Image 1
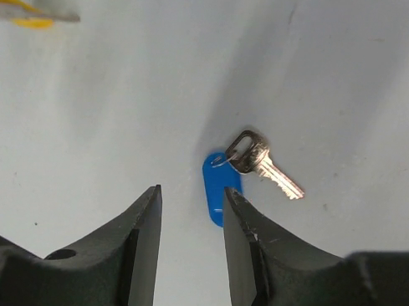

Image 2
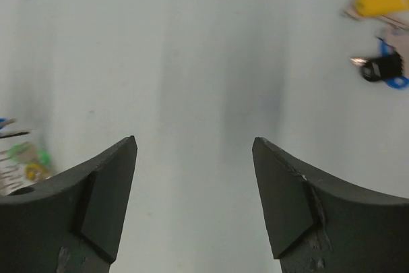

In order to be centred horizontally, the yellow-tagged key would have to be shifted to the left.
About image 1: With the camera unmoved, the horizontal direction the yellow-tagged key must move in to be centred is right.
